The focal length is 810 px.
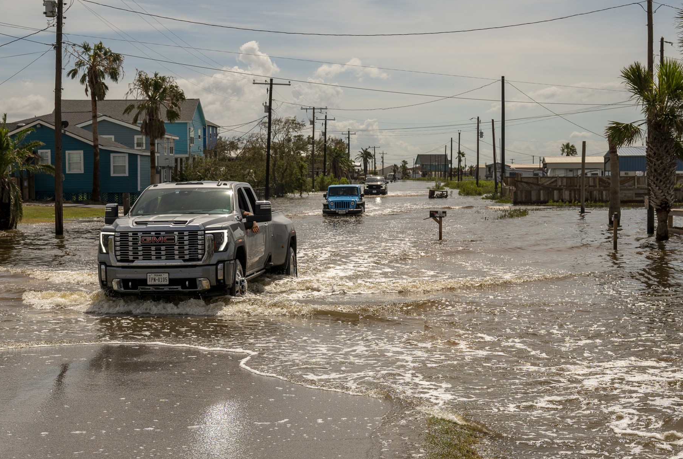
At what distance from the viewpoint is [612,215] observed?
36.9 m

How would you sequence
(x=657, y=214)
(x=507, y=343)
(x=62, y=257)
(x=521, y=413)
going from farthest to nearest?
1. (x=657, y=214)
2. (x=62, y=257)
3. (x=507, y=343)
4. (x=521, y=413)

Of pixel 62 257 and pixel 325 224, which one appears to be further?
pixel 325 224

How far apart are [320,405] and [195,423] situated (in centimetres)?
121

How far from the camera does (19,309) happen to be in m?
13.2

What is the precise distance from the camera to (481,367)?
29.9 feet

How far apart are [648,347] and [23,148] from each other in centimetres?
2599

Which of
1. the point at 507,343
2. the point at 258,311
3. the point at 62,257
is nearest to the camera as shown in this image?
the point at 507,343

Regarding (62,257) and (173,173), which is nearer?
(62,257)

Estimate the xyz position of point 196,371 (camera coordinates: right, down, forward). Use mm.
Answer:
(-1553, 1516, 8695)

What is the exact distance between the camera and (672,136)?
25.8m

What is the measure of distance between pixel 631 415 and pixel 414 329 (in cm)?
480

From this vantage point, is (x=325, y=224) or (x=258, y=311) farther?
(x=325, y=224)

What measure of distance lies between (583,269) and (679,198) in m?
41.4

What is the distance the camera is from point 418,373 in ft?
28.8

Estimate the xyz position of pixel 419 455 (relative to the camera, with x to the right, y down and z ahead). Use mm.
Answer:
(571, 1649, 5877)

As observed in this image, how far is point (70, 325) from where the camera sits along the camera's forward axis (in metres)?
11.7

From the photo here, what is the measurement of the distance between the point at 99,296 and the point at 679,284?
446 inches

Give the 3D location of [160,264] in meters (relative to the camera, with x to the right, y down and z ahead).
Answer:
(-2.76, 0.54, 12.42)

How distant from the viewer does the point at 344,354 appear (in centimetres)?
984

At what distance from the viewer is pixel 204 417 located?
269 inches

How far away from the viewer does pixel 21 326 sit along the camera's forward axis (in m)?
11.6

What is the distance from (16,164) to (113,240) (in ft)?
67.9
